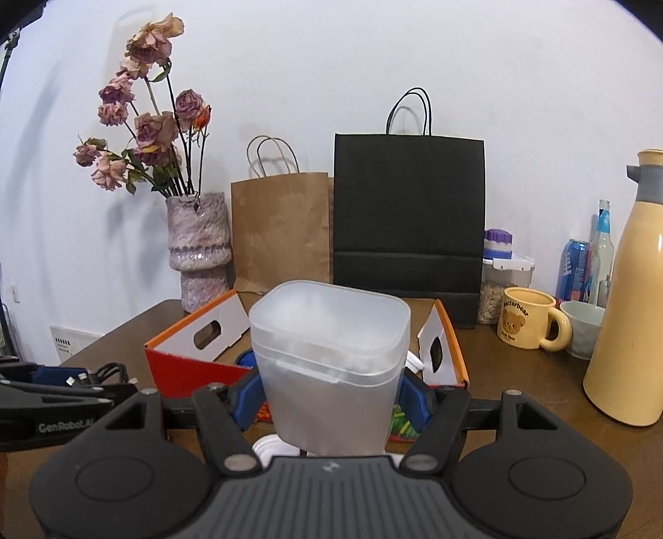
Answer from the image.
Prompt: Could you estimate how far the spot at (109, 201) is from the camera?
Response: 66.6 centimetres

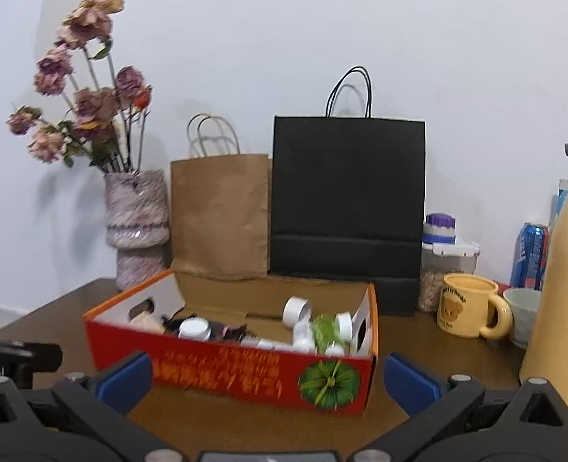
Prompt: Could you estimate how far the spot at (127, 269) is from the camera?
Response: 65.4 centimetres

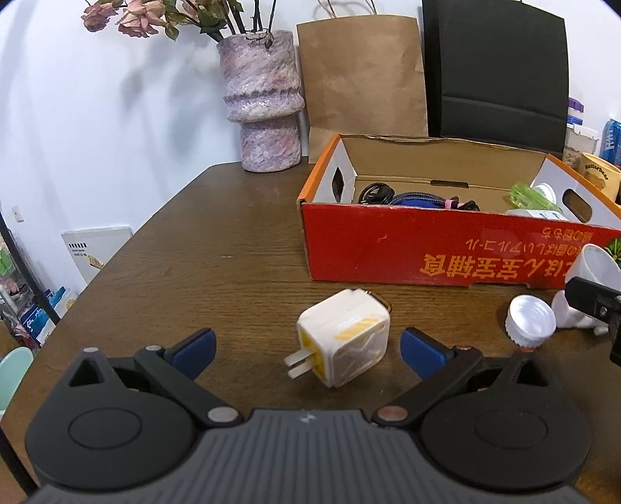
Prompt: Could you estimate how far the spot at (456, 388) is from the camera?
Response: 7.1 centimetres

